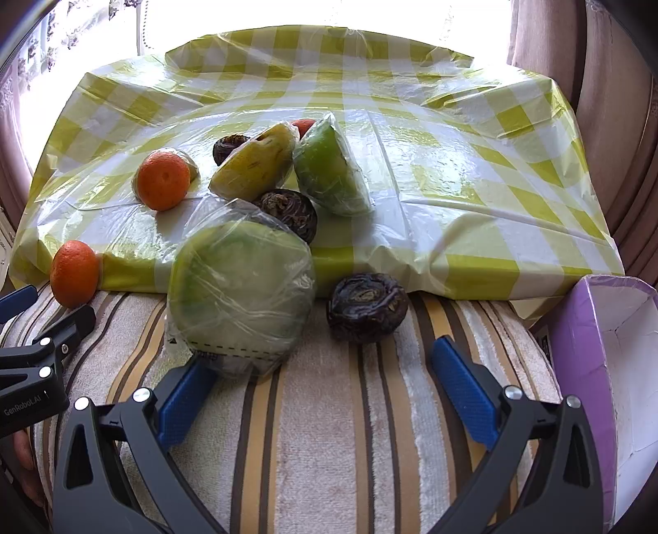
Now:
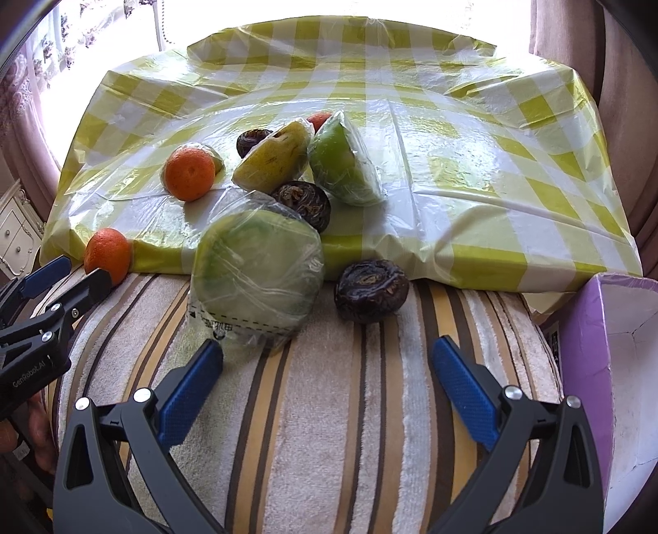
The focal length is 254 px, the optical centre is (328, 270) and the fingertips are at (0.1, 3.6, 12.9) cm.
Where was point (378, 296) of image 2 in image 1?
[380, 314]
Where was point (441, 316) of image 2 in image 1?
[438, 329]
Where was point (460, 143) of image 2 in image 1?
[442, 152]
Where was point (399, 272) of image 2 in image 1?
[399, 287]
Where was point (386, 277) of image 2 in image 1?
[385, 292]
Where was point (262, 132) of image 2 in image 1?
[241, 138]
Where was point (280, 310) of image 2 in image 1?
[269, 334]
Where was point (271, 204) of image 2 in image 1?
[256, 214]
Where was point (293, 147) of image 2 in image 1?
[278, 151]
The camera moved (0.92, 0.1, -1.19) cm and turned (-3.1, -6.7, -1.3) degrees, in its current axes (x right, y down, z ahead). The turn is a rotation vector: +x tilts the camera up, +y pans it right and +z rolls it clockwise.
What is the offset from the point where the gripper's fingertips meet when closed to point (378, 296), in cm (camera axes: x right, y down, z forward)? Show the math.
Match in image 1: (380, 314)
Lens distortion: small
Without the rotation = (380, 314) rotated by (3.1, 6.7, 1.3) degrees = (410, 303)
Disparity in x = 410 - 378 = 32 px
Pixels from centre = 410 - 328 = 82 px
Depth = (focal length * move right - pixels from centre * move ahead) / disparity = (254 * 0.92 - 82 * (-1.19)) / 32 = (233.68 - (-97.58)) / 32 = 331.26 / 32 = 10.4 cm
Right of the camera = (x - centre x) * depth / focal length = (378 - 328) * 10.4 / 254 = 2.0 cm
Down from the camera = (y - centre y) * depth / focal length = (296 - 270) * 10.4 / 254 = 1.1 cm
Offset = (right, down, depth) - fingertips = (2.0, 1.1, 10.4) - (0.1, 3.6, 12.9) = (1.9, -2.5, -2.5) cm
If I closed now, would that point be between the fingertips? no
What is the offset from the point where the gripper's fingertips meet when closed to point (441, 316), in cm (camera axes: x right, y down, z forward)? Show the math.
Match in image 1: (438, 329)
Lens distortion: small
Without the rotation = (438, 329) rotated by (3.1, 6.7, 1.3) degrees = (472, 321)
Disparity in x = 472 - 441 = 31 px
Pixels from centre = 472 - 328 = 144 px
Depth = (focal length * move right - pixels from centre * move ahead) / disparity = (254 * 0.92 - 144 * (-1.19)) / 31 = (233.68 - (-171.36)) / 31 = 405.04 / 31 = 13.1 cm
Right of the camera: about 6.4 cm
Down from the camera: about 2.6 cm
Offset = (right, down, depth) - fingertips = (6.4, 2.6, 13.1) - (0.1, 3.6, 12.9) = (6.3, -1.0, 0.2) cm
If I closed now, would that point be between the fingertips? no
